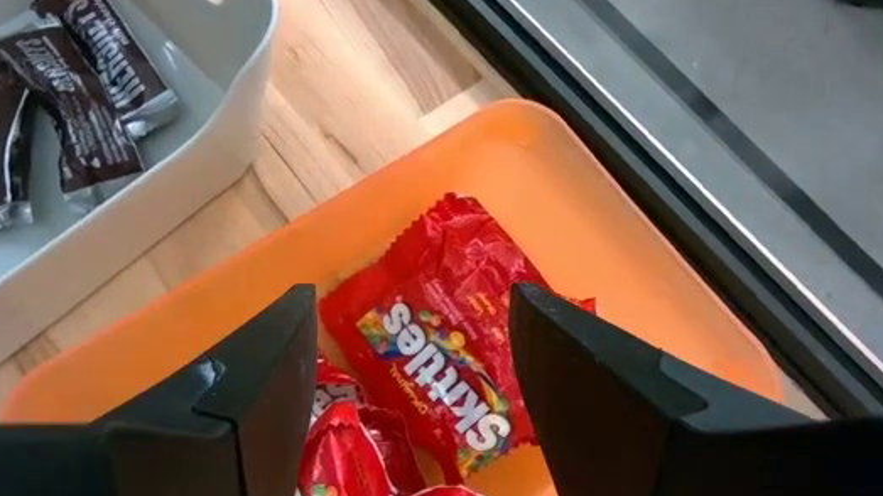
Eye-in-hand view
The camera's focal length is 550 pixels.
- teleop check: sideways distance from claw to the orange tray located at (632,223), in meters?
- Right: 0.074 meters
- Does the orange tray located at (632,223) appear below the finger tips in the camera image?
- No
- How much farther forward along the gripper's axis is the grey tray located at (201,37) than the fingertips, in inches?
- Around 5.3 inches
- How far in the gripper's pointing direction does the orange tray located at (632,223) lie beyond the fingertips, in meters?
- Around 0.072 meters
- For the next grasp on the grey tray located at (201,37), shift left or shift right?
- Left
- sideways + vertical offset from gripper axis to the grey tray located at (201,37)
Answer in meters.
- Left: 0.080 meters and up: 0.046 meters
